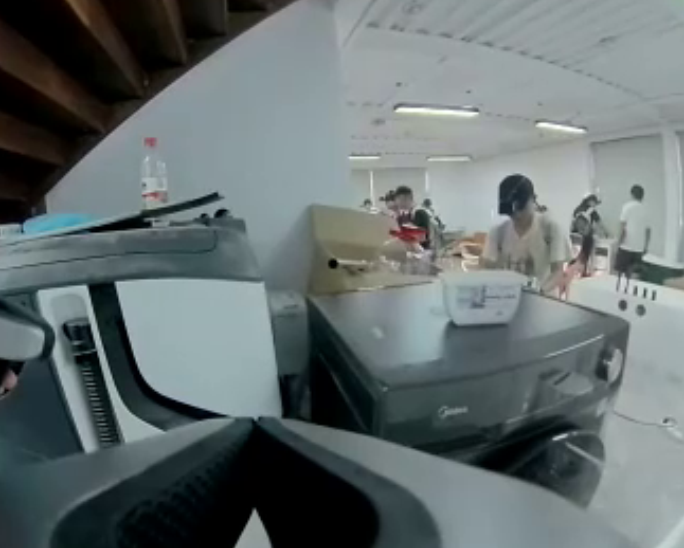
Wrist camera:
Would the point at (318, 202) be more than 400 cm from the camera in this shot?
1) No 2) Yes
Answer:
1) No
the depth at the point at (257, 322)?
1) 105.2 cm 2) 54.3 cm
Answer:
2) 54.3 cm
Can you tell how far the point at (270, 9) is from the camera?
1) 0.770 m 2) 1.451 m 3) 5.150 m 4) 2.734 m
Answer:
2) 1.451 m
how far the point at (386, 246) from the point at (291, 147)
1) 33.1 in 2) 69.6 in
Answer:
1) 33.1 in
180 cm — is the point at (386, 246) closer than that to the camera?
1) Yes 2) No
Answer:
1) Yes
